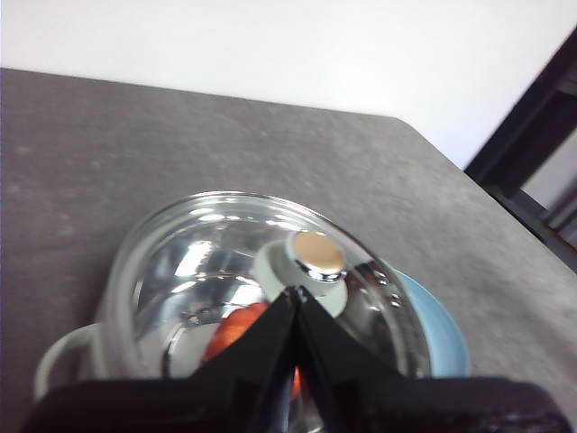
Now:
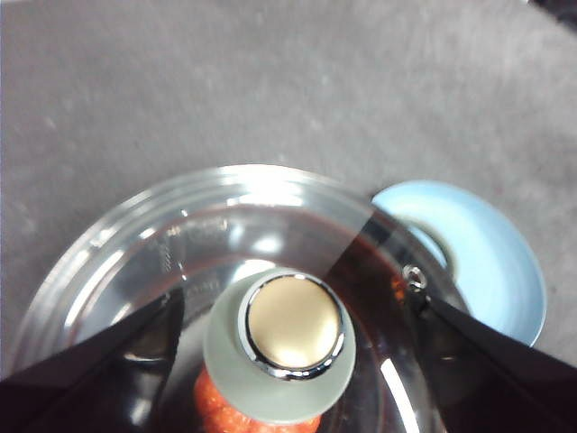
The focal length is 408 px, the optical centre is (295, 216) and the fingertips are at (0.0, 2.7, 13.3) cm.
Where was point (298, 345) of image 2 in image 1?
[321, 266]
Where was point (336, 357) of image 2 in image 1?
[341, 278]
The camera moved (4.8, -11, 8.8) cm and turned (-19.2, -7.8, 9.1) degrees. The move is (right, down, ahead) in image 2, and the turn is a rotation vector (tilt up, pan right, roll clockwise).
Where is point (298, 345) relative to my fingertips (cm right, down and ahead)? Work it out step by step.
In image 1: (321, 266)
Lens distortion: small
Corrected for the turn = (321, 266) rotated by (19.2, 7.8, -9.1) degrees = (376, 118)
Disparity in y = 118 - 345 = -227 px
Pixels from centre = 118 - 216 = -98 px
Depth = (focal length * move down - pixels from centre * move ahead) / disparity = (408 * (-11) - (-98) * 8.8) / (-227) = (-4488 - (-862.4)) / (-227) = -3625.6 / (-227) = 16.0 cm
Right of the camera = (x - centre x) * depth / focal length = (298 - 295) * 16.0 / 408 = 0.1 cm
Down from the camera = (y - centre y) * depth / focal length = (345 - 216) * 16.0 / 408 = 5.1 cm
Offset = (right, down, depth) - fingertips = (0.1, 5.1, 16.0) - (0.0, 2.7, 13.3) = (0.1, 2.4, 2.7) cm
Between the fingers? no
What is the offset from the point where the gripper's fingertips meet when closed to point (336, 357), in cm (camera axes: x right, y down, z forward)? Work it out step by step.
In image 1: (341, 278)
Lens distortion: small
Corrected for the turn = (341, 278) rotated by (19.2, 7.8, -9.1) degrees = (398, 127)
Disparity in y = 127 - 357 = -230 px
Pixels from centre = 127 - 216 = -89 px
Depth = (focal length * move down - pixels from centre * move ahead) / disparity = (408 * (-11) - (-89) * 8.8) / (-230) = (-4488 - (-783.2)) / (-230) = -3704.8 / (-230) = 16.1 cm
Right of the camera = (x - centre x) * depth / focal length = (336 - 295) * 16.1 / 408 = 1.6 cm
Down from the camera = (y - centre y) * depth / focal length = (357 - 216) * 16.1 / 408 = 5.6 cm
Offset = (right, down, depth) - fingertips = (1.6, 5.6, 16.1) - (0.0, 2.7, 13.3) = (1.6, 2.9, 2.8) cm
Between the fingers? no
